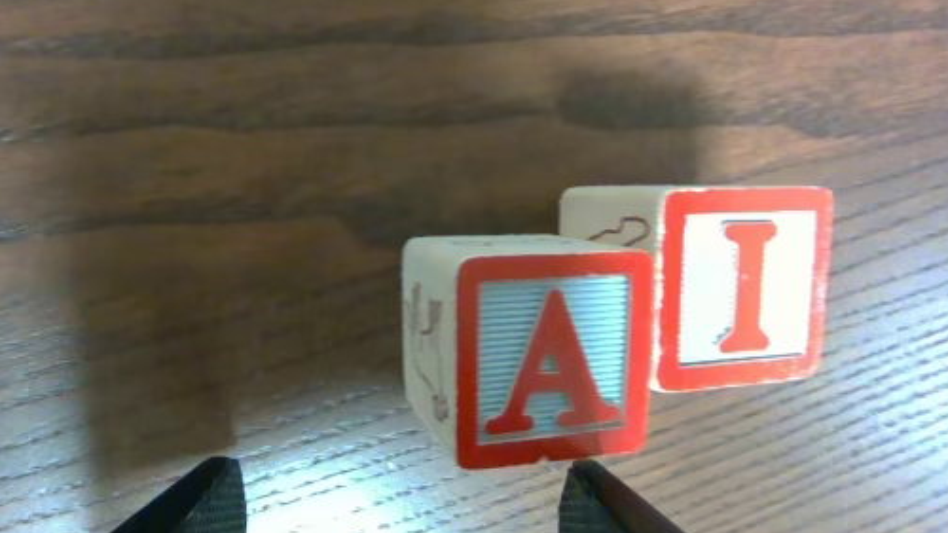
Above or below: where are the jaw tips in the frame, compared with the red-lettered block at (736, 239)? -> Below
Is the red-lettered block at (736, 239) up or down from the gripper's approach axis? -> Up
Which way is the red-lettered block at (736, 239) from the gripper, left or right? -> Right
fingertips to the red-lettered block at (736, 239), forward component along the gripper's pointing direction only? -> About 1.2 cm
